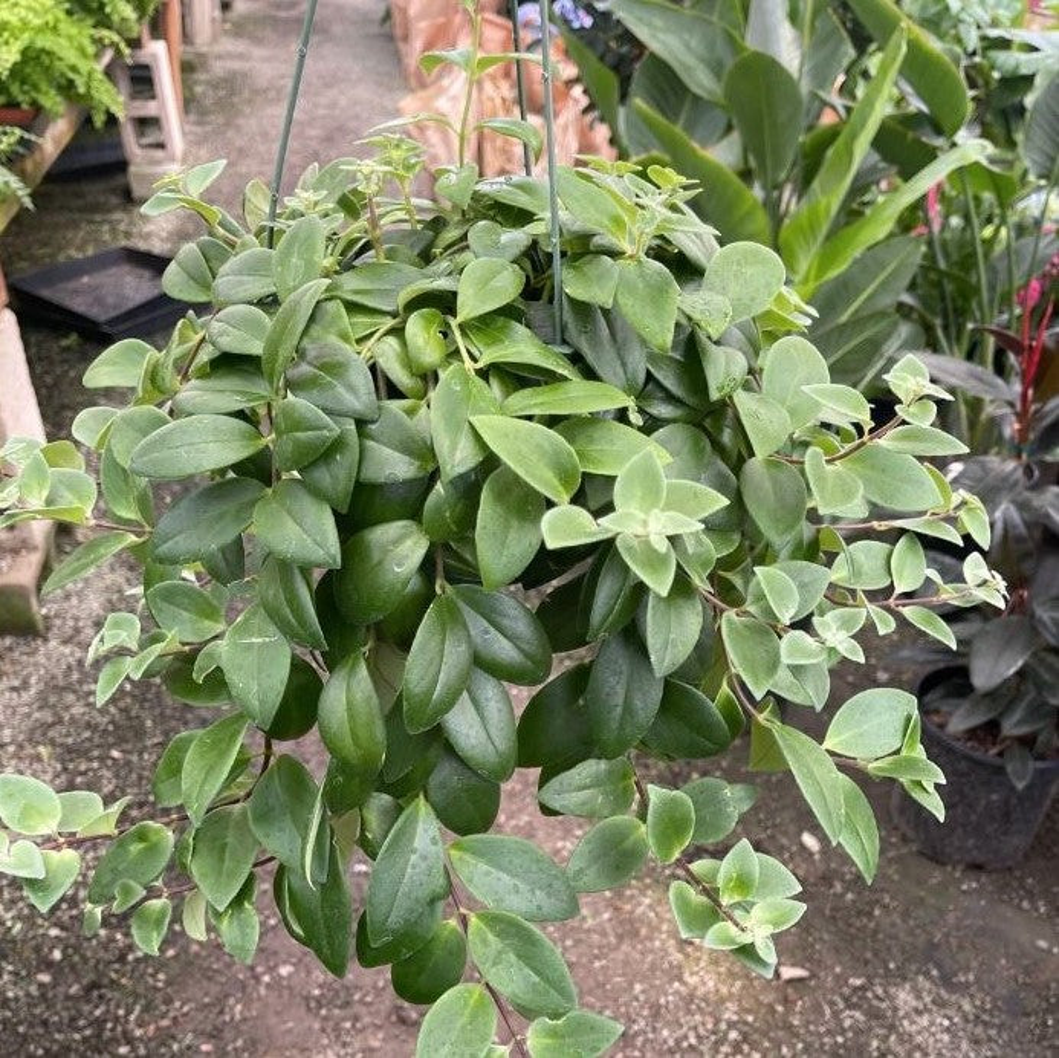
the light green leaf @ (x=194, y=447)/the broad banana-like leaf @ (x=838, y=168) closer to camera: the light green leaf
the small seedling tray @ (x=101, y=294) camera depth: 3.2 m
